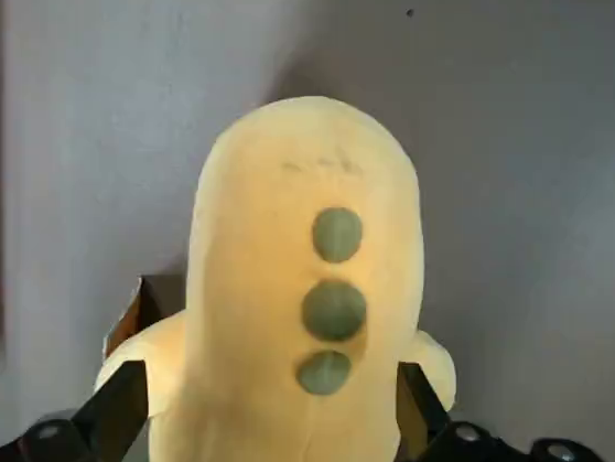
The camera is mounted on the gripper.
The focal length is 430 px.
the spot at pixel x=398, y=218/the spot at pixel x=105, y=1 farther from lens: the spot at pixel x=105, y=1
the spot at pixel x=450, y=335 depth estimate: 0.294 m
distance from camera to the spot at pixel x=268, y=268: 0.151 m
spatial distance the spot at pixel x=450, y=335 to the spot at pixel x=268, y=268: 0.191 m
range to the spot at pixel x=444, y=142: 0.238 m
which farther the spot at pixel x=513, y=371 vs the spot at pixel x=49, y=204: the spot at pixel x=513, y=371
